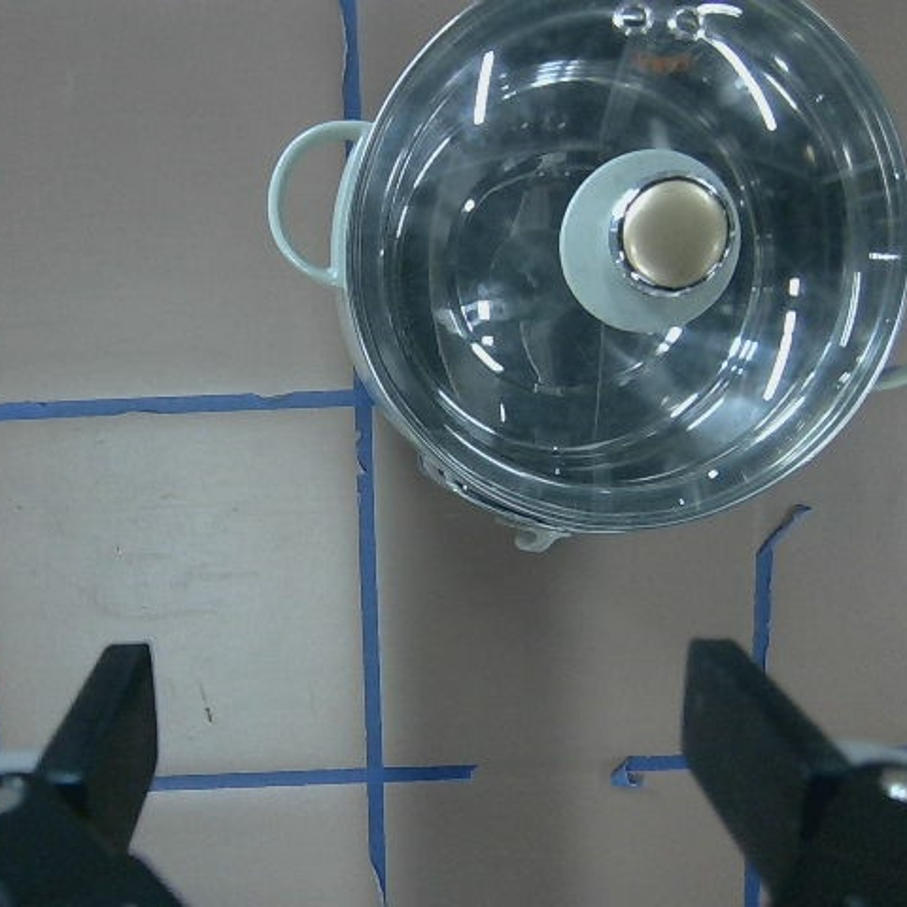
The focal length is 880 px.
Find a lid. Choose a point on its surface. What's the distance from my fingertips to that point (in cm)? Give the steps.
Where the fingertips would meet: at (417, 665), depth ≈ 15.9 cm
Lid: at (630, 235), depth ≈ 31.5 cm
Ahead = object depth - fingertip depth = 31.5 - 15.9 = 15.6 cm
Right of the fingertips ≈ 8.7 cm
Down from the fingertips ≈ -11.5 cm
Distance = √(ahead² + right² + down²) = √(15.6² + 8.7² + (-11.5)²) = 21.2 cm
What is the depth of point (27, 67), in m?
0.493
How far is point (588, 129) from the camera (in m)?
0.385
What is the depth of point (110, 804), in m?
0.119
